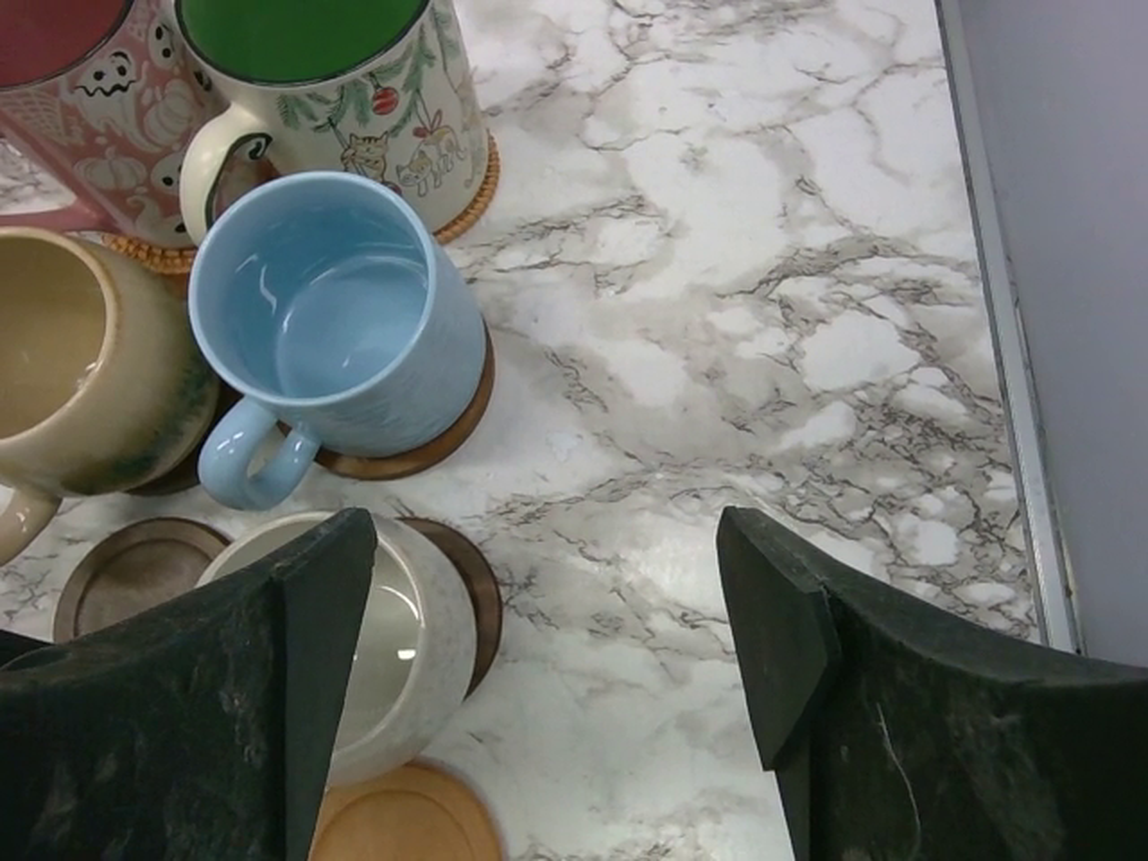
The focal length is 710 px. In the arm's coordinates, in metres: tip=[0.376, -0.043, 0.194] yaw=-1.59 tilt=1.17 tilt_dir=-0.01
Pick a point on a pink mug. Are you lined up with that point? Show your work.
Pink mug: pixel (104, 99)
Spot straight below the gripper: (566, 587)
Gap right in the image ≈ -0.165 m
Gap up in the image ≈ 0.169 m
Image right, in the arm's axes = (cos(yaw), sin(yaw)) = (cos(-1.59), sin(-1.59)) = (-0.019, -1.000)
Image up, in the arm's axes = (-sin(yaw), cos(yaw)) = (1.000, -0.019)
Move = gap right × image right + gap up × image up = -0.165 × (-0.019, -1.000) + 0.169 × (1.000, -0.019) = (0.172, 0.162) m
Goal = tip + move = (0.376, -0.043) + (0.172, 0.162) = (0.548, 0.119) m
Distance to move = √(0.172² + 0.162²) = 0.236 m
Lined up (within 0.02 m)? 0.236 ≥ 0.02, so no
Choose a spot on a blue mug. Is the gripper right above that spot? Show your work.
Blue mug: pixel (332, 313)
Spot straight below the gripper: (566, 587)
Gap right in the image ≈ -0.109 m
Gap up in the image ≈ 0.128 m
Image right, in the arm's axes = (cos(yaw), sin(yaw)) = (cos(-1.59), sin(-1.59)) = (-0.019, -1.000)
Image up, in the arm's axes = (-sin(yaw), cos(yaw)) = (1.000, -0.019)
Move = gap right × image right + gap up × image up = -0.109 × (-0.019, -1.000) + 0.128 × (1.000, -0.019) = (0.130, 0.107) m
Goal = tip + move = (0.376, -0.043) + (0.130, 0.107) = (0.506, 0.064) m
Distance to move = √(0.130² + 0.107²) = 0.168 m
Lined up (within 0.02 m)? 0.168 ≥ 0.02, so no
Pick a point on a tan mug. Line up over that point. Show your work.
Tan mug: pixel (110, 390)
Spot straight below the gripper: (566, 587)
Gap right in the image ≈ -0.159 m
Gap up in the image ≈ 0.063 m
Image right, in the arm's axes = (cos(yaw), sin(yaw)) = (cos(-1.59), sin(-1.59)) = (-0.019, -1.000)
Image up, in the arm's axes = (-sin(yaw), cos(yaw)) = (1.000, -0.019)
Move = gap right × image right + gap up × image up = -0.159 × (-0.019, -1.000) + 0.063 × (1.000, -0.019) = (0.066, 0.158) m
Goal = tip + move = (0.376, -0.043) + (0.066, 0.158) = (0.442, 0.115) m
Distance to move = √(0.066² + 0.158²) = 0.171 m
Lined up before the move (within 0.02 m)? 0.171 ≥ 0.02, so no
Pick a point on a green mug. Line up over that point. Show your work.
Green mug: pixel (336, 85)
Spot straight below the gripper: (566, 587)
Gap right in the image ≈ -0.077 m
Gap up in the image ≈ 0.168 m
Image right, in the arm's axes = (cos(yaw), sin(yaw)) = (cos(-1.59), sin(-1.59)) = (-0.019, -1.000)
Image up, in the arm's axes = (-sin(yaw), cos(yaw)) = (1.000, -0.019)
Move = gap right × image right + gap up × image up = -0.077 × (-0.019, -1.000) + 0.168 × (1.000, -0.019) = (0.169, 0.074) m
Goal = tip + move = (0.376, -0.043) + (0.169, 0.074) = (0.545, 0.031) m
Distance to move = √(0.169² + 0.074²) = 0.184 m
Lined up before the move (within 0.02 m)? 0.184 ≥ 0.02, so no
